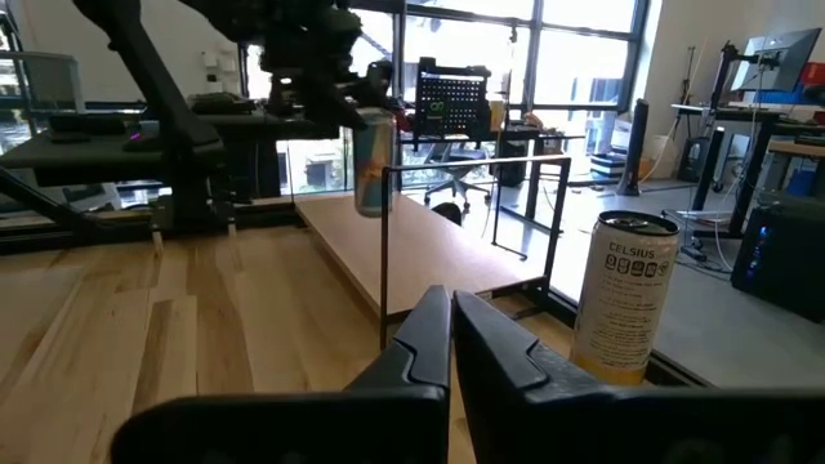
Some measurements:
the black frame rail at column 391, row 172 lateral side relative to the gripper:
left
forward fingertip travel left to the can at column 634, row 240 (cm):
16.7
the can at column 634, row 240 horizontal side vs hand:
right
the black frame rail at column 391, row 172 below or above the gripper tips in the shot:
above
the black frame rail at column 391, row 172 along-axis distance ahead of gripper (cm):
23.6
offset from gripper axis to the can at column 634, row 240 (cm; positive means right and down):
(13.4, 4.7)
